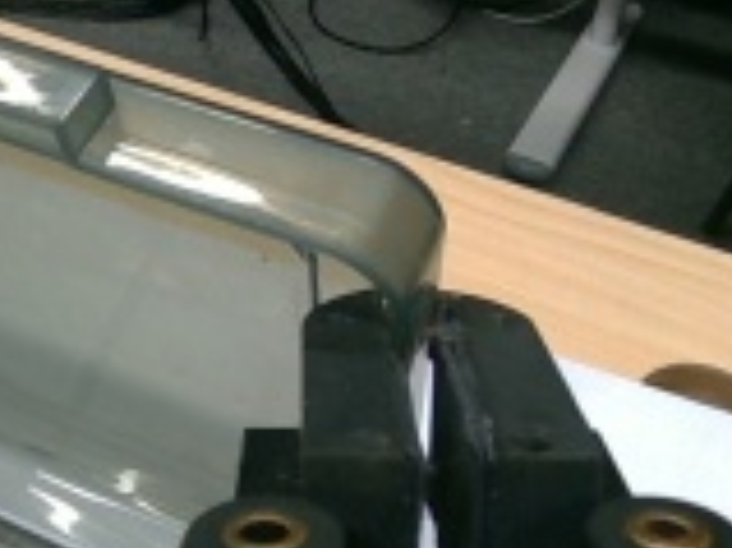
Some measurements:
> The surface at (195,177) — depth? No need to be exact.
0.10 metres
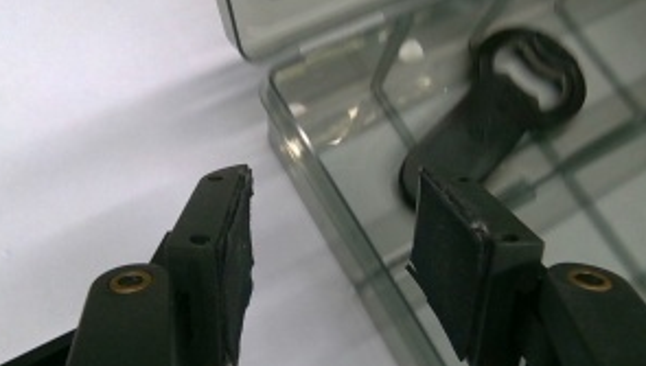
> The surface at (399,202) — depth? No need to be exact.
0.17 metres
